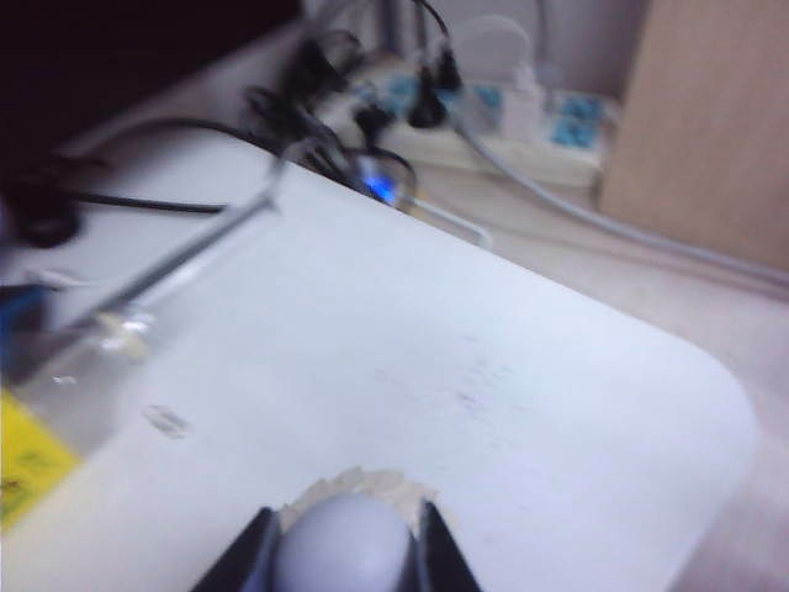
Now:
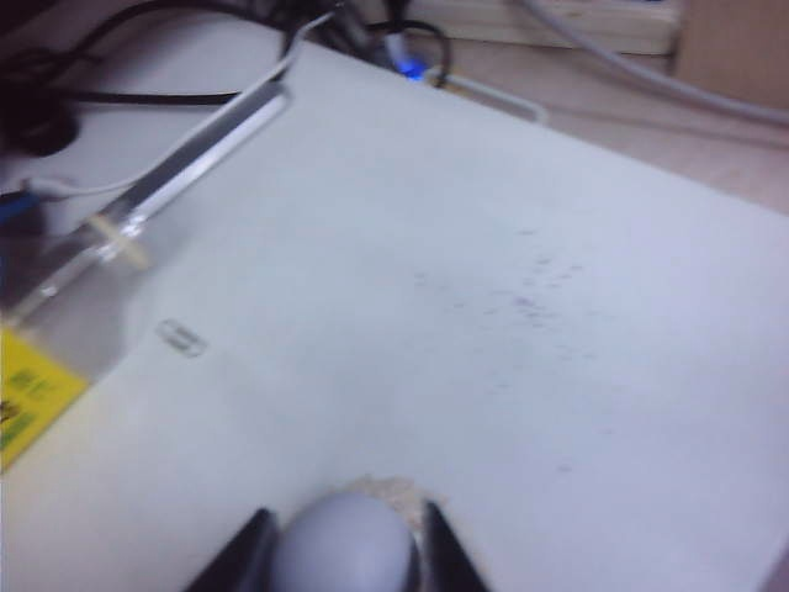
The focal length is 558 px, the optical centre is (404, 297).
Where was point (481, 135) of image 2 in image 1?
[435, 253]
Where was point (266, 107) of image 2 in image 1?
[255, 218]
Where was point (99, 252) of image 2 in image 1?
[107, 344]
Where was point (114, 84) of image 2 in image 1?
[119, 189]
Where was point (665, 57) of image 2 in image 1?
[591, 190]
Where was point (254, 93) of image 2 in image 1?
[245, 205]
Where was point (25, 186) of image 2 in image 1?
[32, 277]
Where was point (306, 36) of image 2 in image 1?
[291, 157]
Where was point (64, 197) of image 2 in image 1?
[66, 288]
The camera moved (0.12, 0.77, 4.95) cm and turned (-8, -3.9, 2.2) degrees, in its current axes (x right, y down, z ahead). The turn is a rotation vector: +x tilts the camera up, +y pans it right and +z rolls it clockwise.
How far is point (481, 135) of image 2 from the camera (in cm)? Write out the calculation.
Match in image 1: (435, 253)
Lens distortion: small
Corrected for the turn = (435, 253) rotated by (8, 3.9, -2.2) degrees = (471, 171)
Disparity in y = 171 - 135 = 36 px
Pixels from centre = 171 - 297 = -126 px
Depth = (focal length * move down - pixels from centre * move ahead) / disparity = (558 * 0.77 - (-126) * 4.95) / 36 = (429.66 - (-623.7)) / 36 = 1053.36 / 36 = 29.3 cm
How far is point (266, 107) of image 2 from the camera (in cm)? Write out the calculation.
Match in image 1: (255, 218)
Lens distortion: small
Corrected for the turn = (255, 218) rotated by (8, 3.9, -2.2) degrees = (287, 144)
Disparity in y = 144 - 107 = 37 px
Pixels from centre = 144 - 297 = -153 px
Depth = (focal length * move down - pixels from centre * move ahead) / disparity = (558 * 0.77 - (-153) * 4.95) / 37 = (429.66 - (-757.35)) / 37 = 1187.01 / 37 = 32.1 cm
